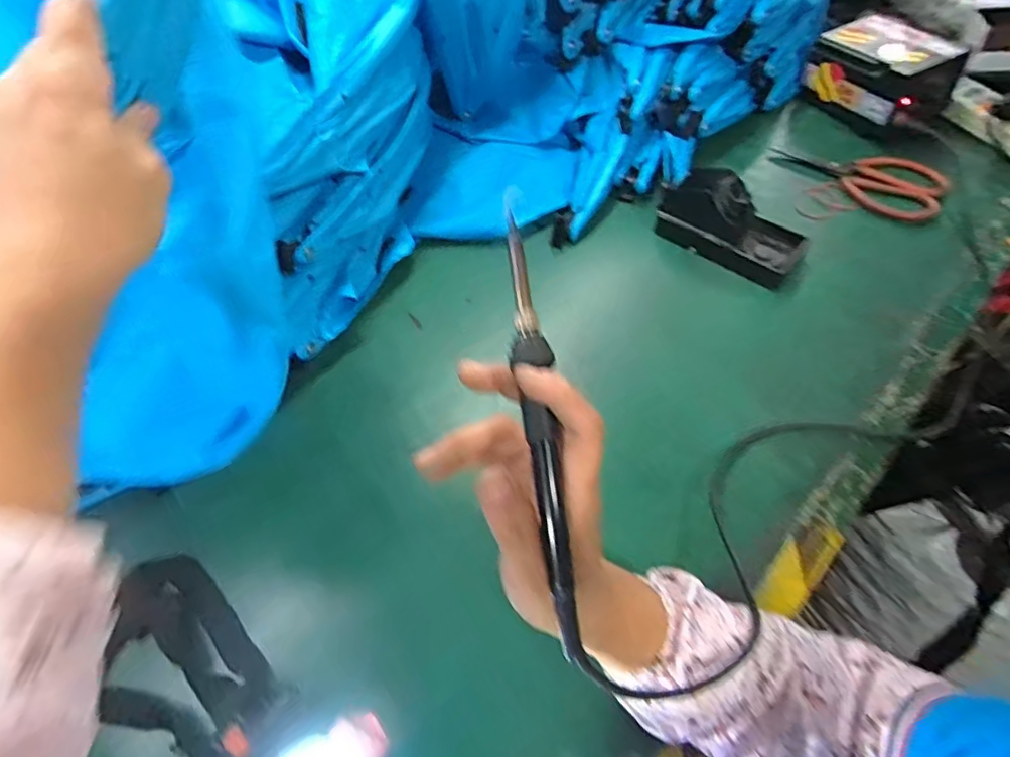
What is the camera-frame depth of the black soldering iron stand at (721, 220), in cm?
62.7
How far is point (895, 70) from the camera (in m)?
0.66
